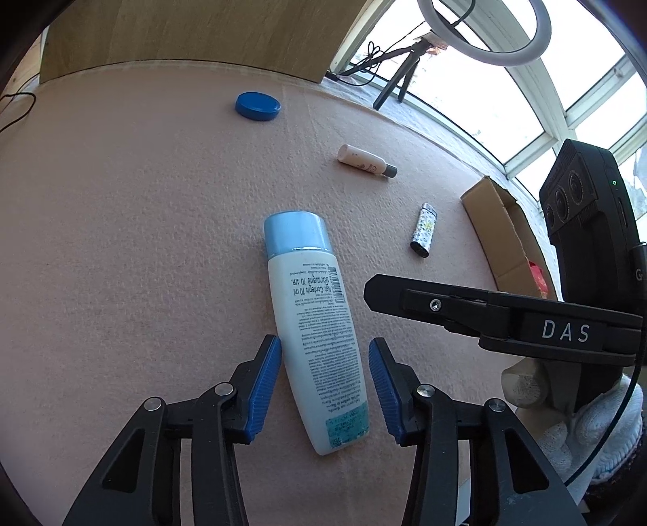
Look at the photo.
**how far away is the spot at pixel column 295, row 128 from the spot at pixel column 290, row 159
[millimetres] Format: JSON**
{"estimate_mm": 59}

**Which is farther from the spot the photo was taken from, the spot at pixel column 297, row 342 or the spot at pixel column 508, row 231? Format: JSON**
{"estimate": "spot at pixel column 508, row 231"}

**The spot at pixel column 158, row 204 and the spot at pixel column 295, row 128: which is further from the camera? Format: JSON**
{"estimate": "spot at pixel column 295, row 128"}

**The spot at pixel column 390, row 405 and the spot at pixel column 351, row 153: which of them is farther from the lens? Format: JSON**
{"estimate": "spot at pixel column 351, row 153"}

**How far back from the lens is the spot at pixel column 290, row 159? [millimetres] Format: JSON**
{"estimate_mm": 213}

